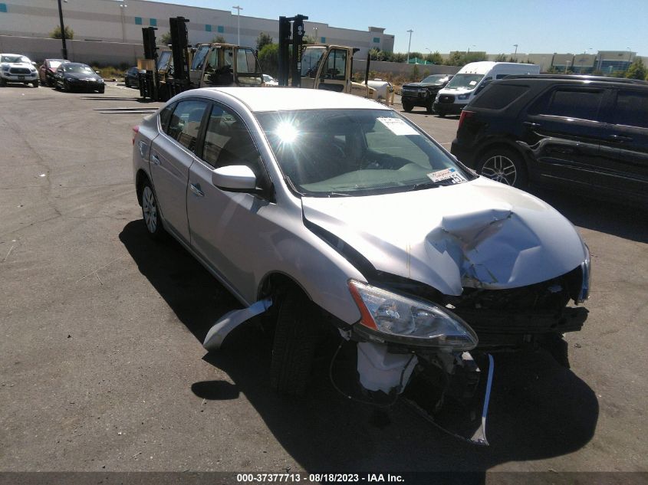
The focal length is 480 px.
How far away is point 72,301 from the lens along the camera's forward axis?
13.1 feet

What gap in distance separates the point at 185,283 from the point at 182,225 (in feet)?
1.92

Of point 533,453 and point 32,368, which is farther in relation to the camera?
point 32,368

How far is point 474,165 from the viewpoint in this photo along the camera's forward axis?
7441mm

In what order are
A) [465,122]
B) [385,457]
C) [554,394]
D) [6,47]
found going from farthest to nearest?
[6,47]
[465,122]
[554,394]
[385,457]

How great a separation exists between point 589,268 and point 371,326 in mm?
1565

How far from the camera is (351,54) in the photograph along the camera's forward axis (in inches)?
653

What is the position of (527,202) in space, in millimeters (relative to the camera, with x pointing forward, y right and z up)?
(3258, 1374, 270)

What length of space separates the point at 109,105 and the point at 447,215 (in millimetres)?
19402

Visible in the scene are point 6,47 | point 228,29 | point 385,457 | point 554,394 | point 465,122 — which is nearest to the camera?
point 385,457

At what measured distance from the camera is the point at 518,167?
6.95 m

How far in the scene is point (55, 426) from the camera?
8.68 feet

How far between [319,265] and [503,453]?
1.41 metres

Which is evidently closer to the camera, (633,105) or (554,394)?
(554,394)

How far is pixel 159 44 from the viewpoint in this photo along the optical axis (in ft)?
208

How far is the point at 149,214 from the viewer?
5137mm

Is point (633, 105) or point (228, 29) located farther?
point (228, 29)

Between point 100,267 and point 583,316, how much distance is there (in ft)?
13.5

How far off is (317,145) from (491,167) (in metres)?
4.73

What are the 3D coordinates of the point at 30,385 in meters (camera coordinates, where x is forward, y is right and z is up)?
(2.96, -1.81, -0.88)

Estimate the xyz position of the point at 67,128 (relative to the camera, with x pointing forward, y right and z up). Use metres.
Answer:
(12.72, -6.76, 3.02)

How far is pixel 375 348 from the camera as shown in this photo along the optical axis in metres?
2.36

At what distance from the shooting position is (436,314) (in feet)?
7.52
